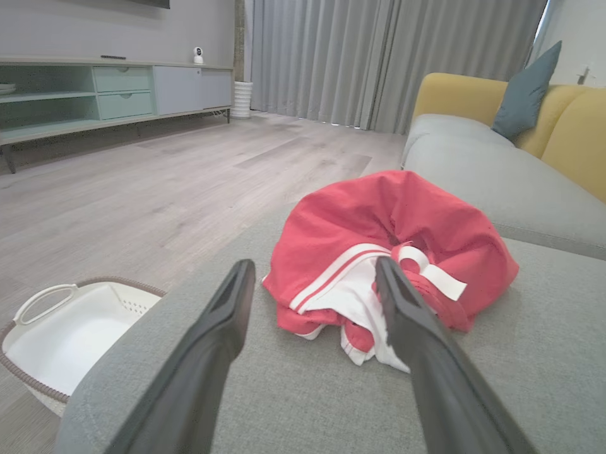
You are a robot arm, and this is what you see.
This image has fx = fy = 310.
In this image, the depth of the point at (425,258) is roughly 25.2 cm.
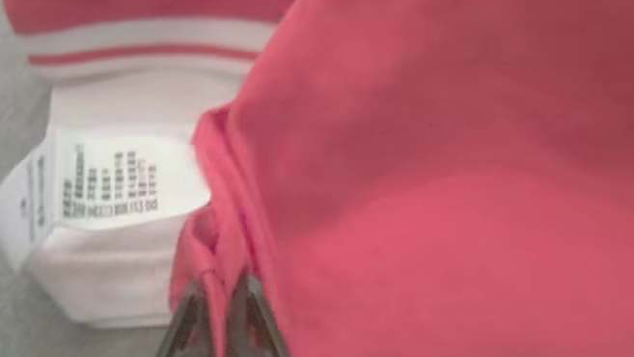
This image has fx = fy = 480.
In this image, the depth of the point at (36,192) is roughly 9.7 cm.
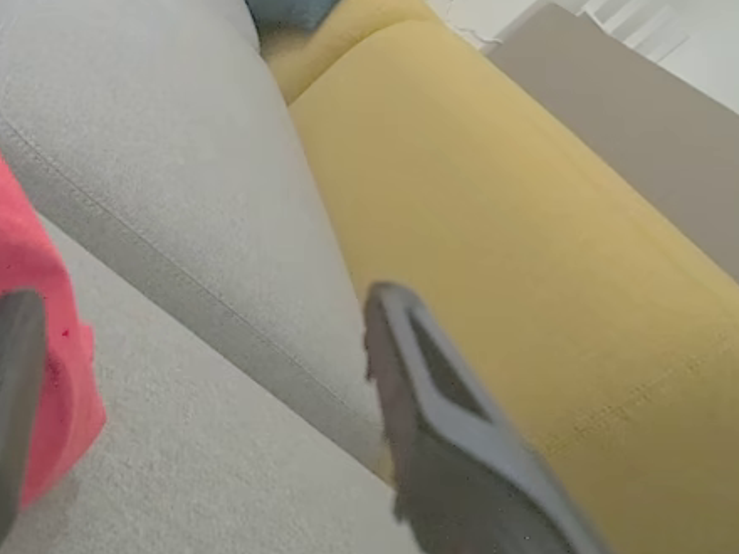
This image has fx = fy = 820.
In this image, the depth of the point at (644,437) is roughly 82.2 cm.
